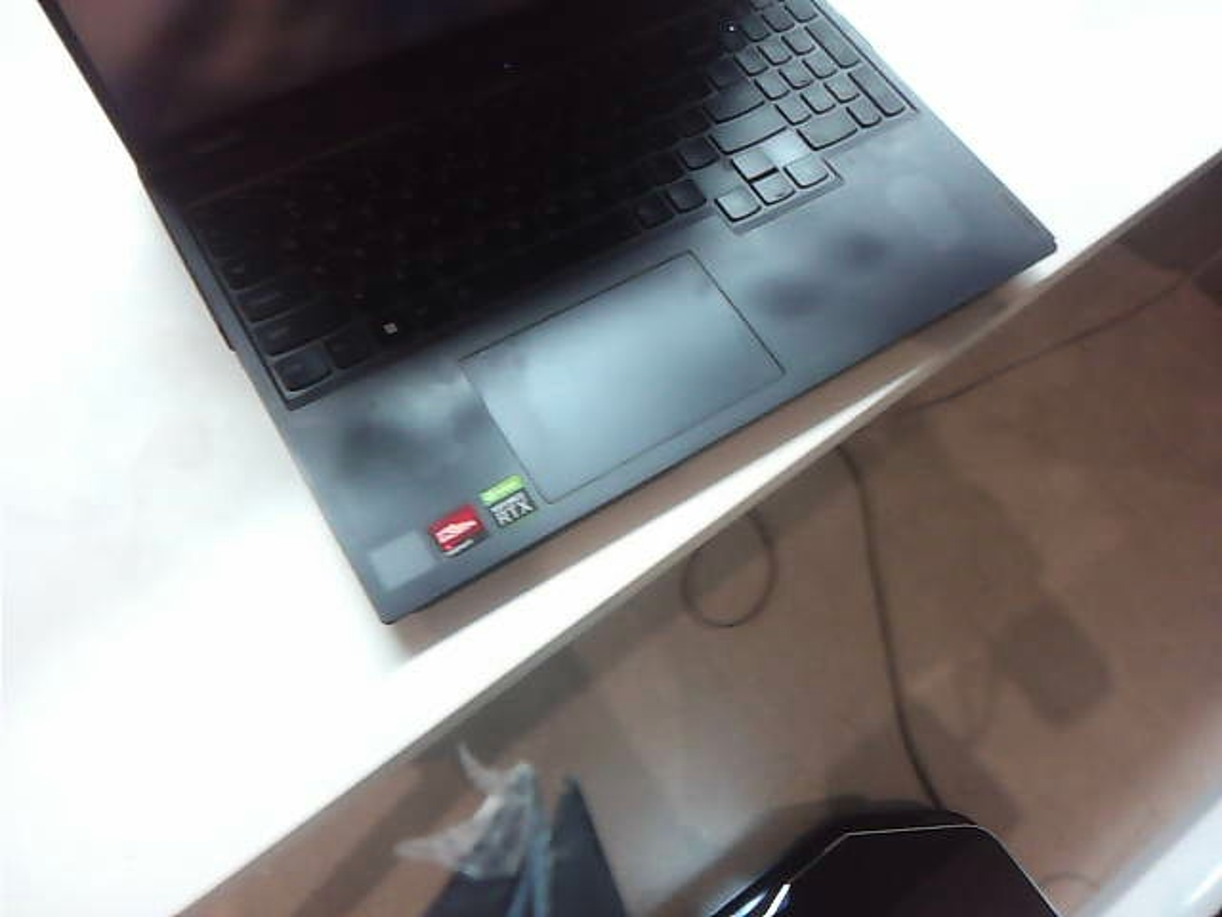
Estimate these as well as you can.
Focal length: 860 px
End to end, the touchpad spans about 0.119 meters.
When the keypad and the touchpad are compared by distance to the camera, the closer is the touchpad.
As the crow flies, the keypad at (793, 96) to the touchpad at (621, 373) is 0.190 meters.
